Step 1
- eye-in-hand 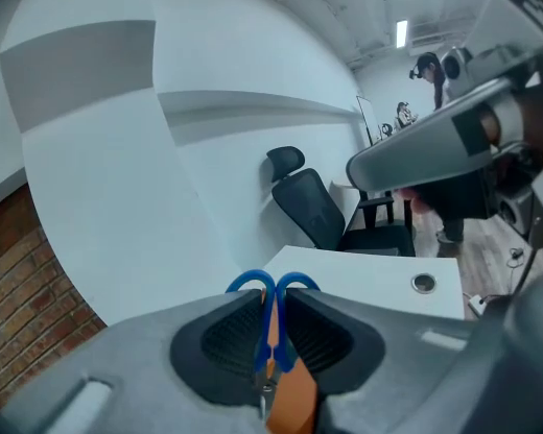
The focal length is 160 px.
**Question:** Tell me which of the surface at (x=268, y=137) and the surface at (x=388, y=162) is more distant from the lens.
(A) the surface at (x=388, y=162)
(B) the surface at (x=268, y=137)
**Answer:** B

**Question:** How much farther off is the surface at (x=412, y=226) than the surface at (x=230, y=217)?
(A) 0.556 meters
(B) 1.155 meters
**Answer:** A

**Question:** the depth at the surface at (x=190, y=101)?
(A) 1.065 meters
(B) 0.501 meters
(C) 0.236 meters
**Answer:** B

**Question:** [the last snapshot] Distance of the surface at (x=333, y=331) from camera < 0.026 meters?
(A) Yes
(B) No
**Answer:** B

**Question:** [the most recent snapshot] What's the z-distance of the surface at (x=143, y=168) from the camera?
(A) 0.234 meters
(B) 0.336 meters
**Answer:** B

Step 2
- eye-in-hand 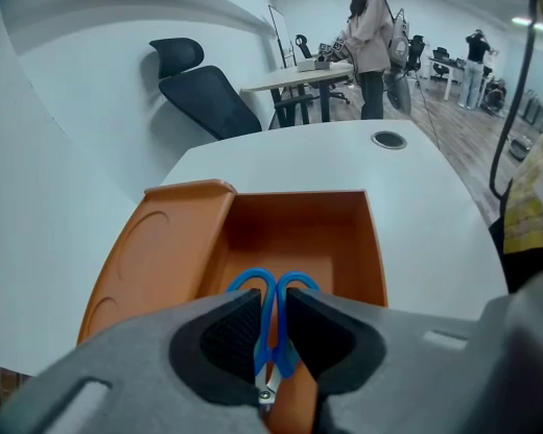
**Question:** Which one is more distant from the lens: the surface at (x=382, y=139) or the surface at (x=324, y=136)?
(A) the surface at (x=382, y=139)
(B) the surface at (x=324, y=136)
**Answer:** B

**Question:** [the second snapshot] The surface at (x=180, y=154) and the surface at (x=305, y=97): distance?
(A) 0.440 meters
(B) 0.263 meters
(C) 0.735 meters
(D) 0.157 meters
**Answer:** C

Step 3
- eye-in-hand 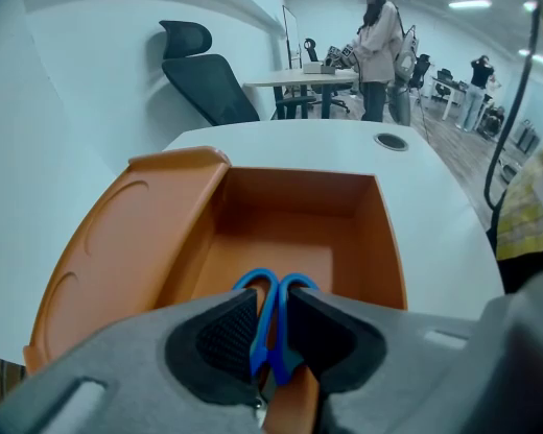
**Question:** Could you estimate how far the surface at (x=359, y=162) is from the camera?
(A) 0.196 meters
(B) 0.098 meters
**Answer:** A

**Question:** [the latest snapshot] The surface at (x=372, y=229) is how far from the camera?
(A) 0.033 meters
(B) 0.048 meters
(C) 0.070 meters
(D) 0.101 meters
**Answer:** D

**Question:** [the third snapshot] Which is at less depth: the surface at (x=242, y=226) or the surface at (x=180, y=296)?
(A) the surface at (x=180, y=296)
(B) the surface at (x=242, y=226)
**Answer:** A

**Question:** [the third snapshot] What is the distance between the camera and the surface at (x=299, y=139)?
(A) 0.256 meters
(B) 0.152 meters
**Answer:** A

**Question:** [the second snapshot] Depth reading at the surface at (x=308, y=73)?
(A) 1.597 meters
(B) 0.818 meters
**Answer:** B

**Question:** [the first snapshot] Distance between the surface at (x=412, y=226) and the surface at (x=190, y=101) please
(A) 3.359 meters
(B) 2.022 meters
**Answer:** B

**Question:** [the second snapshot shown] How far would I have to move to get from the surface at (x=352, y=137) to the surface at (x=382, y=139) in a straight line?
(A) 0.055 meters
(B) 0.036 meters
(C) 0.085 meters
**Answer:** A

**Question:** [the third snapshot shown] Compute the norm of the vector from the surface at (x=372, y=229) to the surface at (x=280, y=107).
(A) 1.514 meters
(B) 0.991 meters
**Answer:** B

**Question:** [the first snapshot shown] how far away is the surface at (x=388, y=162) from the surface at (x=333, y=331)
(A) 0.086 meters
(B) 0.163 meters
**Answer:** A

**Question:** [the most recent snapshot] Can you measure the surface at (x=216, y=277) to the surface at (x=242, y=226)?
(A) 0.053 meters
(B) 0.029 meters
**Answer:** A

